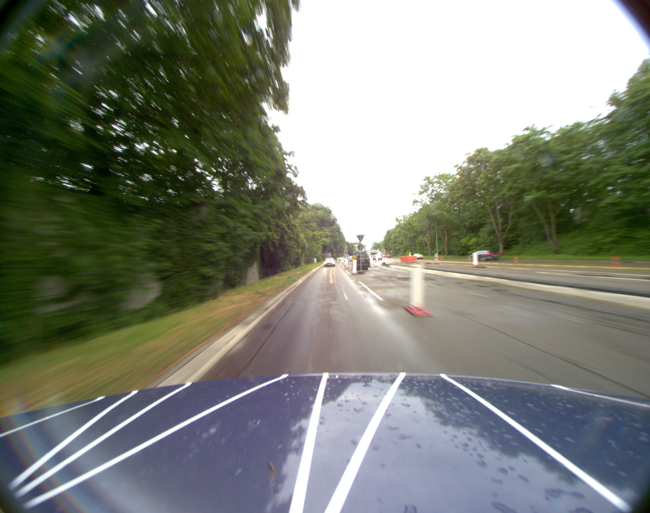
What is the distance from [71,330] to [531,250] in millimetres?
39894

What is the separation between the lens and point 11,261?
4.95 metres

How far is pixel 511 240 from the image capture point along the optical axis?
34.2 meters

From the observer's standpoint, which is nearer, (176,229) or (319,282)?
(176,229)

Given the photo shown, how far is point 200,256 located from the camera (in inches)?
350

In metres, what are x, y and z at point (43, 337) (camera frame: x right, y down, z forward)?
(-6.70, 1.85, 5.40)

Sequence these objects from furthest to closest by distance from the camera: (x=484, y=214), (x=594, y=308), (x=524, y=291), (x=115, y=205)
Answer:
(x=484, y=214)
(x=524, y=291)
(x=115, y=205)
(x=594, y=308)

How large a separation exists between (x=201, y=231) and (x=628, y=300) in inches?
567

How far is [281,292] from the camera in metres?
10.1

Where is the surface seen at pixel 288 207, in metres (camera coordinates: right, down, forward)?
(-3.15, -4.27, 19.04)

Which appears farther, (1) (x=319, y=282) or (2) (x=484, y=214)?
(2) (x=484, y=214)

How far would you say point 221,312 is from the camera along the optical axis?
6823mm

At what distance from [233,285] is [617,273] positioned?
22035mm

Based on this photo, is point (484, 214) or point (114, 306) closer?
point (114, 306)

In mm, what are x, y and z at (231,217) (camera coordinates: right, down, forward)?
(-4067, -1771, 9797)

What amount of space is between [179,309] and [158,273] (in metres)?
1.59

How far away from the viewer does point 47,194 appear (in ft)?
20.4

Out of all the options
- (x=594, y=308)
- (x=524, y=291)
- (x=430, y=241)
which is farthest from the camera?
(x=430, y=241)

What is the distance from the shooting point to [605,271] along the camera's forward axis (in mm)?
13747

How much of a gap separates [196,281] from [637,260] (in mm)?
30093

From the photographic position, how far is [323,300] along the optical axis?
882 cm

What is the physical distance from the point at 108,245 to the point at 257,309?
4.71 meters

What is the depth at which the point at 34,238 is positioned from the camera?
5.69m
